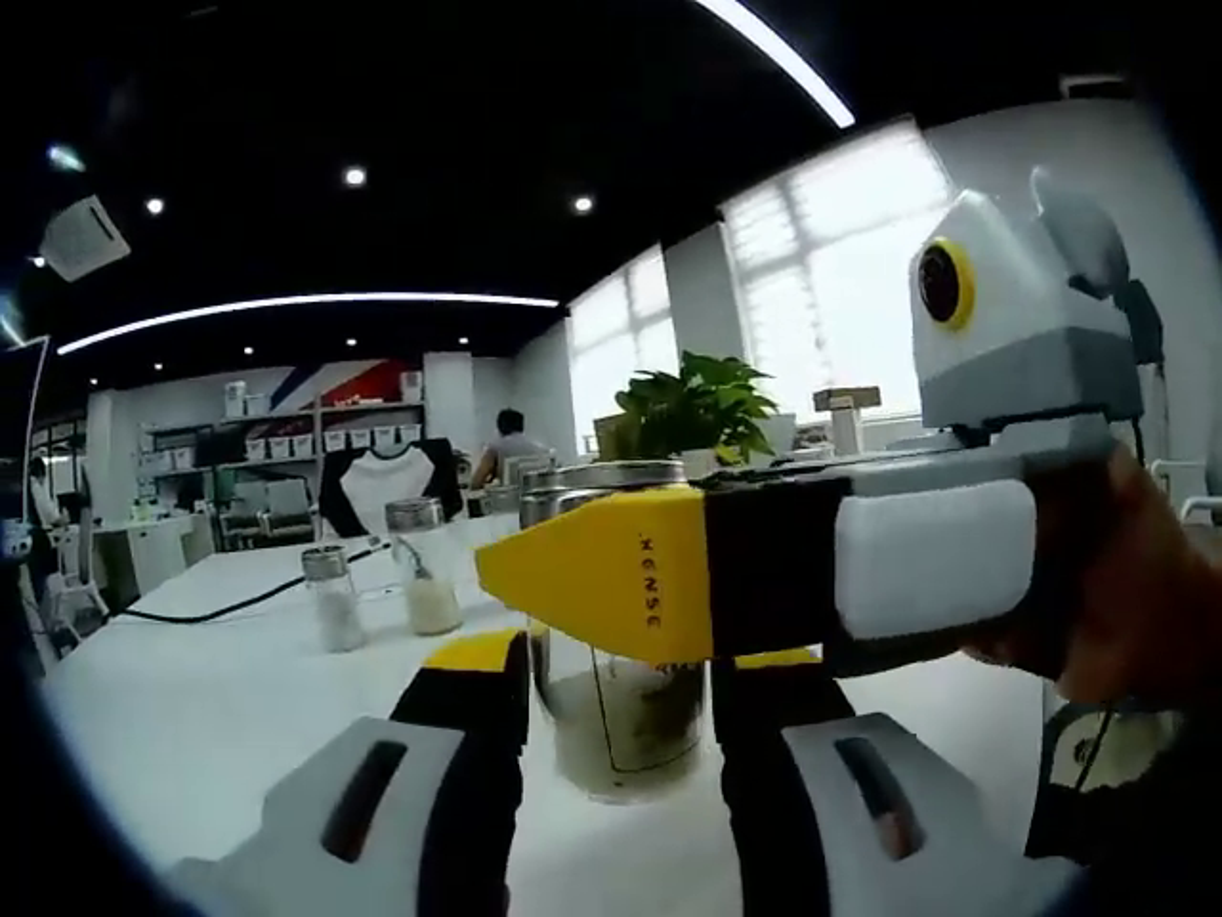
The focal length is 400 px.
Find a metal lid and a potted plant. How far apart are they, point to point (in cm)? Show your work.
Metal lid: at (417, 514), depth ≈ 30.8 cm
Potted plant: at (707, 409), depth ≈ 85.7 cm
Offset across the image ≈ 38.8 cm
Depth offset = 85.7 - 30.8 = 54.9 cm
Straight-line distance = sqrt(offset across the image^2 + depth offset^2) = sqrt(38.8^2 + 54.9^2) = 67.2 cm
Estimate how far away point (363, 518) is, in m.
0.978
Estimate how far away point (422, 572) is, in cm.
30.6
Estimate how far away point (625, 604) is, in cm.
5.7
